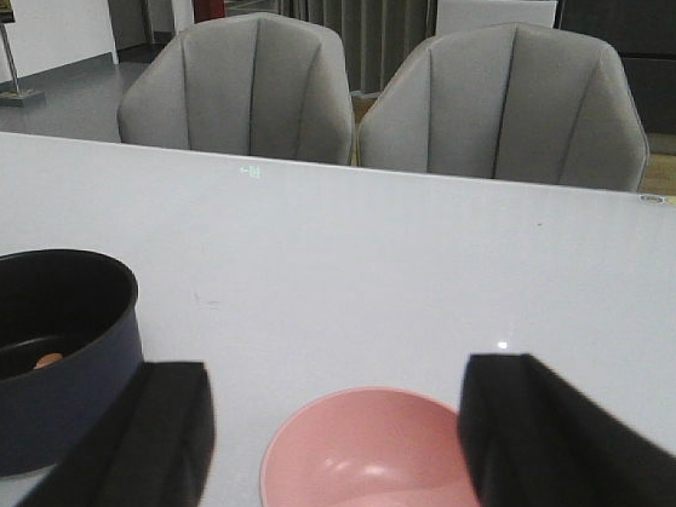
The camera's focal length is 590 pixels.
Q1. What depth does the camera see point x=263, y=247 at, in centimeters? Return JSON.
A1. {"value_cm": 65.8}

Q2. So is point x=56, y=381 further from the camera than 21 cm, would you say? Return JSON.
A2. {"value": true}

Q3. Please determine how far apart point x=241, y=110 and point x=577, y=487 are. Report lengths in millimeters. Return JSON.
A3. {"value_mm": 1147}

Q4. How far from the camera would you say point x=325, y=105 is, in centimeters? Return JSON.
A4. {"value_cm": 103.9}

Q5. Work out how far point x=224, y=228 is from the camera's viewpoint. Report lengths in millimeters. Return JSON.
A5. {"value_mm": 702}

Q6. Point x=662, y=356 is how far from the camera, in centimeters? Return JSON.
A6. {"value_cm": 48.7}

